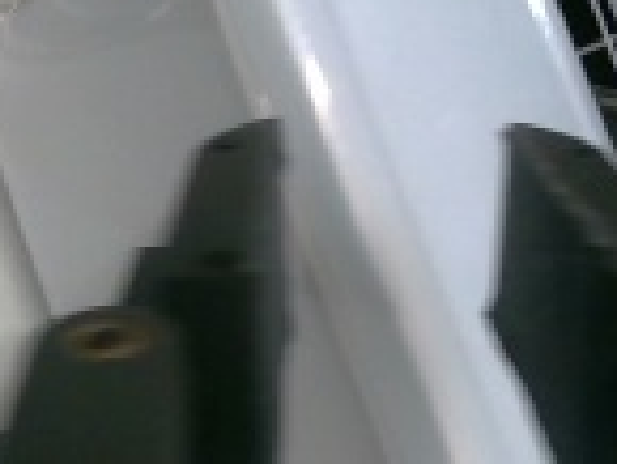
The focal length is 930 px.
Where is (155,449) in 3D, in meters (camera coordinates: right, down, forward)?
(-0.011, 0.015, 0.064)

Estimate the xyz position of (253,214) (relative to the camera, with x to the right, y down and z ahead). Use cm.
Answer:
(-0.6, -0.2, 9.4)

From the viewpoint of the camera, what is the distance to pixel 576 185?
3.70 inches

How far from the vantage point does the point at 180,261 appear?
85 mm

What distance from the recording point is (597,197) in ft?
0.297

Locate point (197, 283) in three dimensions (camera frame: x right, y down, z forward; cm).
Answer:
(-1.0, 0.4, 8.2)

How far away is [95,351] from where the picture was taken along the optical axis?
76 millimetres

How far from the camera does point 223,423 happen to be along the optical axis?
0.085 metres

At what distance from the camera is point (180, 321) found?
3.24 inches

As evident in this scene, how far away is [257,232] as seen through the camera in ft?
0.297

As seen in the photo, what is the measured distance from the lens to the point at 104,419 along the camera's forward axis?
6.8cm

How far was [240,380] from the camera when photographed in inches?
3.30
